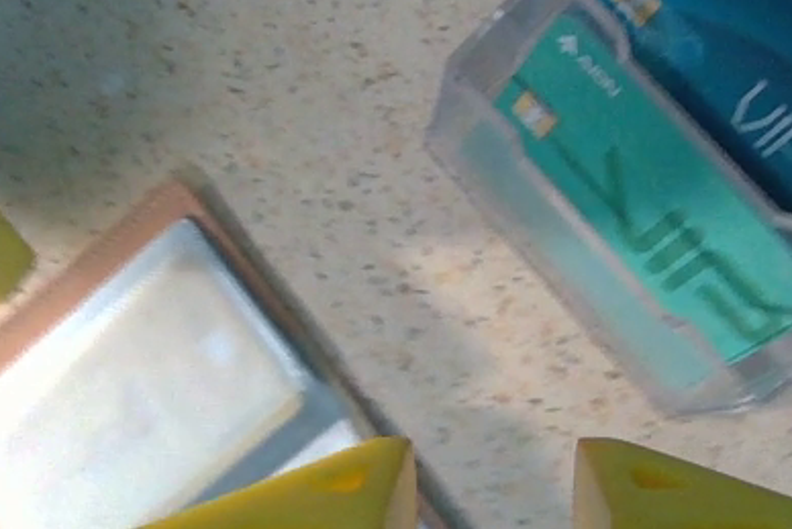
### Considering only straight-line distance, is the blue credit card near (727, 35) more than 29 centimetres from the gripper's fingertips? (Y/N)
N

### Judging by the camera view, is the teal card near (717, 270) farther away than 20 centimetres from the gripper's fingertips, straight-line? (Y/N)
N

